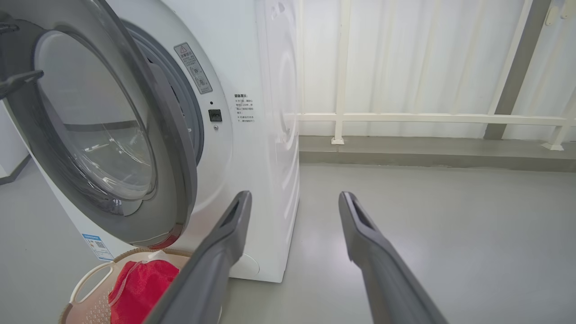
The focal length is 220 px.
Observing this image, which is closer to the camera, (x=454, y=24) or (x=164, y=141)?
(x=164, y=141)

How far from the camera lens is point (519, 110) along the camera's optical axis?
1169 millimetres

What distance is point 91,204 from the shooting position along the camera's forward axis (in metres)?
0.477

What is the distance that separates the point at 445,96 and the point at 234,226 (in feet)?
4.908

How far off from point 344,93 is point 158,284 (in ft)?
3.812

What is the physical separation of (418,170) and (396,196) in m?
0.331

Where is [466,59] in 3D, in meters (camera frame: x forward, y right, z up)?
(1.094, 0.923, 0.635)

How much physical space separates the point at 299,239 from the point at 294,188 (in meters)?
0.184

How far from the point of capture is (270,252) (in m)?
0.536

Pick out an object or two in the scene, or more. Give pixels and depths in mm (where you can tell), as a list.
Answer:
- white railing (405, 118): 1231 mm
- grey gasket (180, 103)

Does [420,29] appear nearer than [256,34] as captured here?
No

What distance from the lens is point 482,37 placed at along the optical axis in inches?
41.30

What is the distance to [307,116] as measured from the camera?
1311 millimetres

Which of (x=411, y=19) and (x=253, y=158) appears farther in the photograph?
(x=411, y=19)

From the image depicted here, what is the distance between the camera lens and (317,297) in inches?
22.90

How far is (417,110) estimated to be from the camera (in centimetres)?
122.6

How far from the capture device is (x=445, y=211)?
0.861 m

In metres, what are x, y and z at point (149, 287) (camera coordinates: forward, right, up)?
(0.450, -0.287, -0.219)
